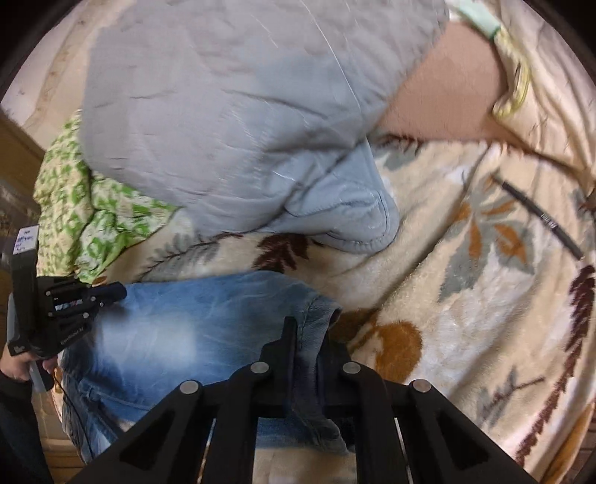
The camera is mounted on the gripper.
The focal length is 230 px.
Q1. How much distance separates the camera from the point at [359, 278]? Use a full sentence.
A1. In camera coordinates, the point at [359, 278] has a depth of 0.184 meters.

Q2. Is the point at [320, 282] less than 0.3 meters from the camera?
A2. yes

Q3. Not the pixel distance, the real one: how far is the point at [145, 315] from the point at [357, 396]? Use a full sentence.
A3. Between the point at [145, 315] and the point at [357, 396], the distance is 0.225 meters.

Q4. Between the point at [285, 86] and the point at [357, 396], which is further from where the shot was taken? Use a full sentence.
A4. Between the point at [357, 396] and the point at [285, 86], the object deeper in the scene is the point at [285, 86].

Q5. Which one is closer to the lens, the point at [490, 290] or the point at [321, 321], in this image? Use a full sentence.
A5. In this photo, of the point at [490, 290] and the point at [321, 321], the one closer to the camera is the point at [321, 321].

